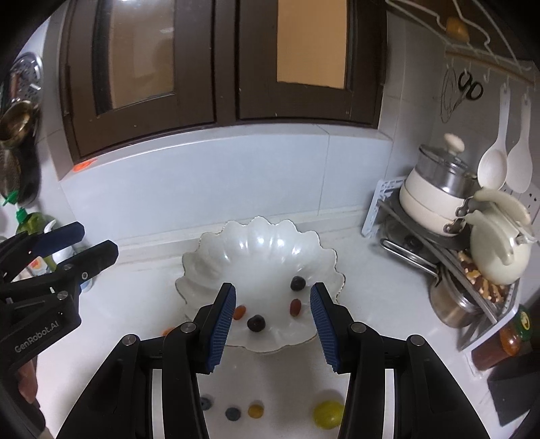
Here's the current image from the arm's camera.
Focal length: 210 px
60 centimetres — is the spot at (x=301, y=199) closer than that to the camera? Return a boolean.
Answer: true
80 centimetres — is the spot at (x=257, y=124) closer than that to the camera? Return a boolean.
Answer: true
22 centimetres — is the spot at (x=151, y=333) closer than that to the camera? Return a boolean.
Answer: false
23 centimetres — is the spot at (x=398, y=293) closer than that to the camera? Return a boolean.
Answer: false
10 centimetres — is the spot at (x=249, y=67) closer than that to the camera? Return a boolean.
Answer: false
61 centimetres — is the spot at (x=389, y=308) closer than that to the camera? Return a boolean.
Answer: true
